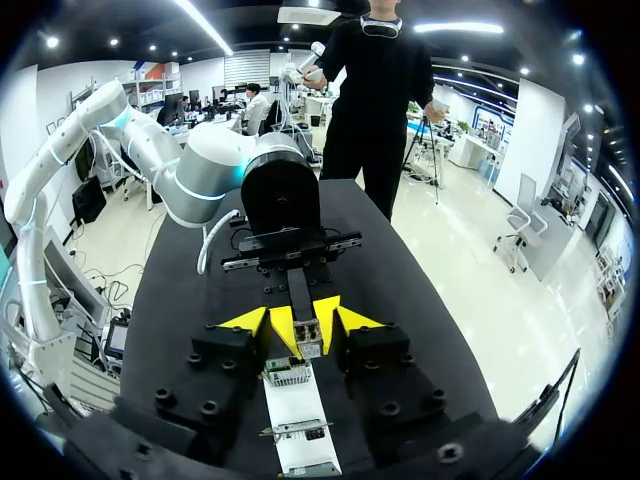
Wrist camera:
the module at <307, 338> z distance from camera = 0.11 m
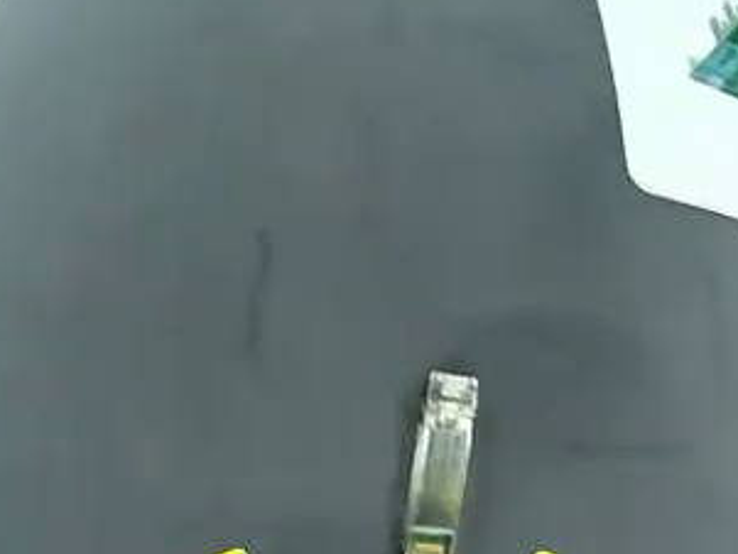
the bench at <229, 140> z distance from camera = 0.17 m
